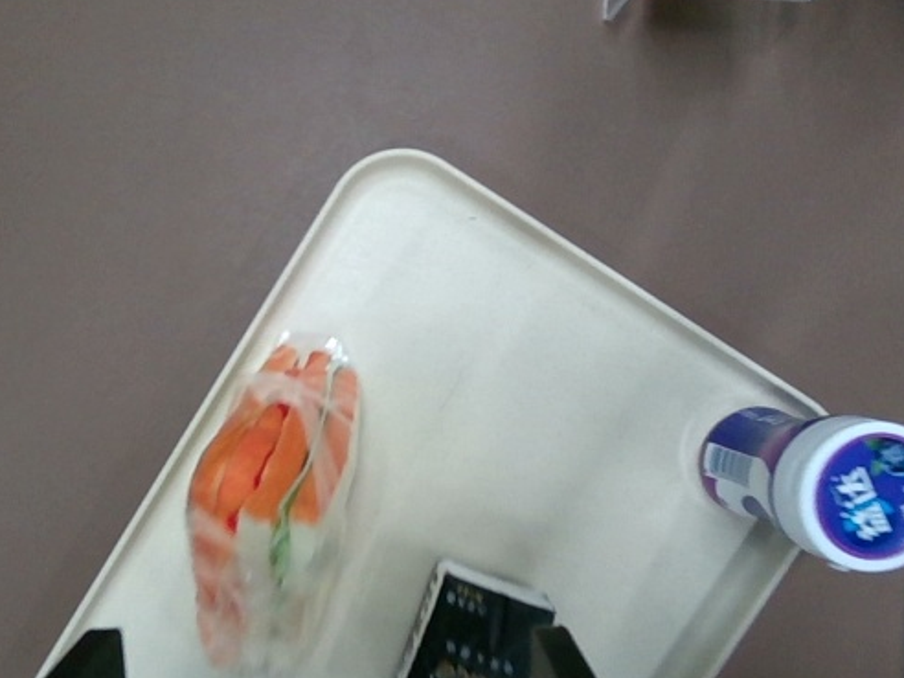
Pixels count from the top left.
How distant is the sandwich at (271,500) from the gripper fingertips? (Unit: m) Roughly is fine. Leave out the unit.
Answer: 0.08
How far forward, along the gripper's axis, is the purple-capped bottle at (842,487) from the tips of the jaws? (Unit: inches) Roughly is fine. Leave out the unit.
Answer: 4
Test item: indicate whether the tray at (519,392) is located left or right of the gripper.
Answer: right
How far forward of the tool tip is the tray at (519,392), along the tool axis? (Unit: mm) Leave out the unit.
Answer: 176
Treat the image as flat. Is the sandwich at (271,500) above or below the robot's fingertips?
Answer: above
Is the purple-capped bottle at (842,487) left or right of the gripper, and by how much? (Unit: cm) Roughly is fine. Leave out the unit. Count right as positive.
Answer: 17
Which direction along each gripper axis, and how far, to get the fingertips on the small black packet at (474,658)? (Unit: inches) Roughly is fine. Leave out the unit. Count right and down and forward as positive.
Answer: (2, 3, 6)
